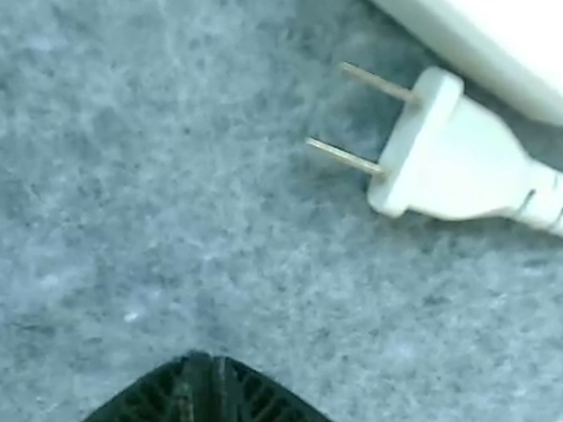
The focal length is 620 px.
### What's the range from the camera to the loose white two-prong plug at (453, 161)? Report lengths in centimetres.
10 centimetres

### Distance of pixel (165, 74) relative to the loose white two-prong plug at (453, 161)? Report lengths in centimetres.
5 centimetres

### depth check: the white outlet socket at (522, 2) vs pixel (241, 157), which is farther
pixel (241, 157)

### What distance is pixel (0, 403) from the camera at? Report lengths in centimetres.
12 centimetres

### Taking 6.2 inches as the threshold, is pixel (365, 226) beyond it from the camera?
no

